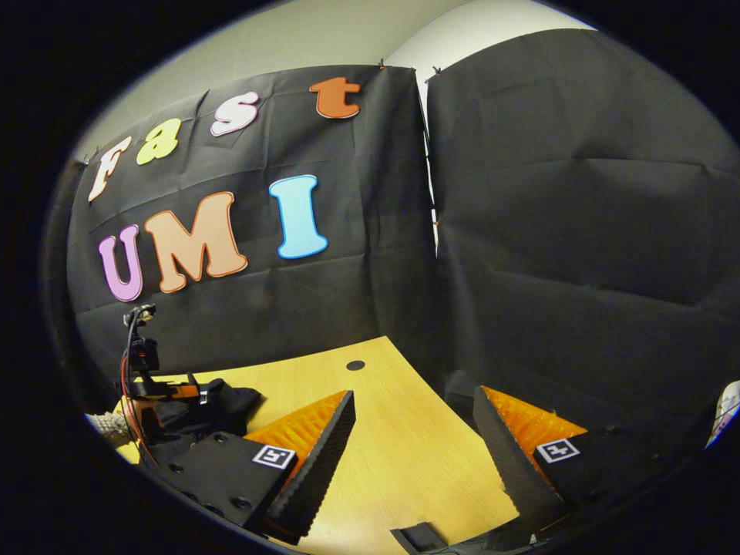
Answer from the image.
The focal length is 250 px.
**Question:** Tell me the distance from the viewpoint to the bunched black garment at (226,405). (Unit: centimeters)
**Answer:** 48.2

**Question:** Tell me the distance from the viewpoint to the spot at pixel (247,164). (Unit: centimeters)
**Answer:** 71.6

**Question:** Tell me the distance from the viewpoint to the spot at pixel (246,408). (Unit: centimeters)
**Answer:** 48.6

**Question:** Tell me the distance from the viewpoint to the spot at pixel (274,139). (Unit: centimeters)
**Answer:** 72.8

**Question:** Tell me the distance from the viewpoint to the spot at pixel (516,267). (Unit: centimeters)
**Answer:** 68.2

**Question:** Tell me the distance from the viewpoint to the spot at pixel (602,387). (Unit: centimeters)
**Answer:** 41.6

